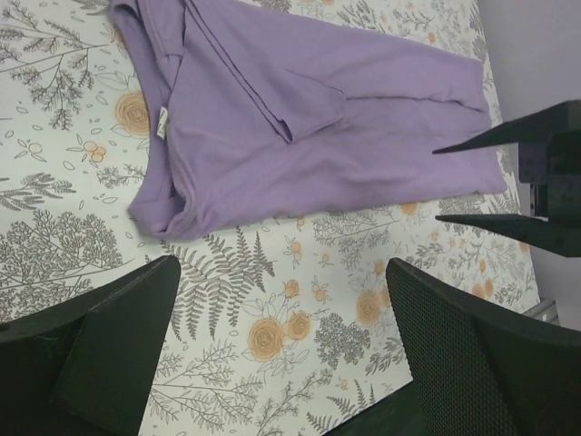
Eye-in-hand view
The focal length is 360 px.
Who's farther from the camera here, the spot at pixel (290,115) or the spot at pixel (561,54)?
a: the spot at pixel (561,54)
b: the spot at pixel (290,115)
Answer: a
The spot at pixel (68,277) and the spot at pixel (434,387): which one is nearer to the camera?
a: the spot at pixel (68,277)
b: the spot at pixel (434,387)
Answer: b
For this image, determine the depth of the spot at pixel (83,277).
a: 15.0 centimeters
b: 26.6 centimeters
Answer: b
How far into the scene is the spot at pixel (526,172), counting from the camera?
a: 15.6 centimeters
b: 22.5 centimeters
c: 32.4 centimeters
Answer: c
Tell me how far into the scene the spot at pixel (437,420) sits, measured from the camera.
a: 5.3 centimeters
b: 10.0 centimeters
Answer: b
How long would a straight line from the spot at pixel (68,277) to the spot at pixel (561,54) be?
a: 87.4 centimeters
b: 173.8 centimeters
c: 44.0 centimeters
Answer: a
